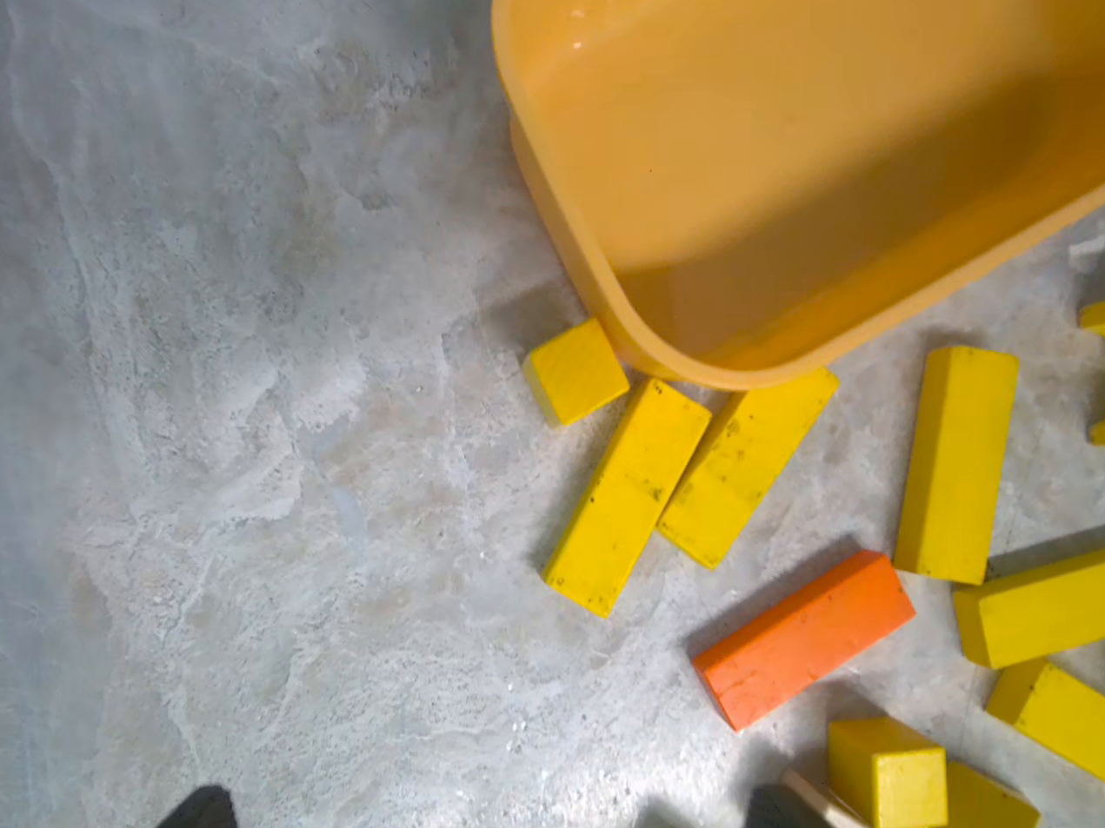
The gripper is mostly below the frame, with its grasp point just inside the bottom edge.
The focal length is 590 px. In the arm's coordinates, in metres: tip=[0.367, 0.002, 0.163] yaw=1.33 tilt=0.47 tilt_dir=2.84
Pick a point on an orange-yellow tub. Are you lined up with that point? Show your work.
Orange-yellow tub: at (805, 126)
Where the gripper would land: (481, 600)
Offset right in the picture ≈ 0.138 m
Offset up in the picture ≈ 0.186 m
Picture right, in the arm's axes = (cos(yaw), sin(yaw)) = (cos(1.33), sin(1.33)) = (0.238, 0.971)
Picture up, in the arm's axes = (-sin(yaw), cos(yaw)) = (-0.971, 0.238)
Move = offset right × picture right + offset up × picture up = 0.138 × (0.238, 0.971) + 0.186 × (-0.971, 0.238) = (-0.148, 0.178) m
New position = tip + move = (0.367, 0.002) + (-0.148, 0.178) = (0.219, 0.180) m
Distance to move = √((-0.148)² + 0.178²) = 0.231 m
Lined up (within 0.02 m)? 0.231 ≥ 0.02, so no
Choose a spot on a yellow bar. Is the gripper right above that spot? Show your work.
Yellow bar: at (967, 397)
Where the gripper would land: (481, 600)
Offset right in the picture ≈ 0.200 m
Offset up in the picture ≈ 0.079 m
Picture right, in the arm's axes = (cos(yaw), sin(yaw)) = (cos(1.33), sin(1.33)) = (0.238, 0.971)
Picture up, in the arm's axes = (-sin(yaw), cos(yaw)) = (-0.971, 0.238)
Move = offset right × picture right + offset up × picture up = 0.200 × (0.238, 0.971) + 0.079 × (-0.971, 0.238) = (-0.029, 0.213) m
New position = tip + move = (0.367, 0.002) + (-0.029, 0.213) = (0.338, 0.215) m
Distance to move = √((-0.029)² + 0.213²) = 0.215 m
Lined up (within 0.02 m)? 0.215 ≥ 0.02, so no
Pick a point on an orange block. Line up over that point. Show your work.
Orange block: at (851, 607)
Where the gripper would land: (481, 600)
Offset right in the picture ≈ 0.152 m
Offset up in the picture ≈ -0.002 m
Picture right, in the arm's axes = (cos(yaw), sin(yaw)) = (cos(1.33), sin(1.33)) = (0.238, 0.971)
Picture up, in the arm's axes = (-sin(yaw), cos(yaw)) = (-0.971, 0.238)
Move = offset right × picture right + offset up × picture up = 0.152 × (0.238, 0.971) + (-0.002) × (-0.971, 0.238) = (0.038, 0.147) m
New position = tip + move = (0.367, 0.002) + (0.038, 0.147) = (0.405, 0.149) m
Distance to move = √(0.038² + 0.147²) = 0.152 m
Lined up already (within 0.02 m)? 0.152 ≥ 0.02, so no
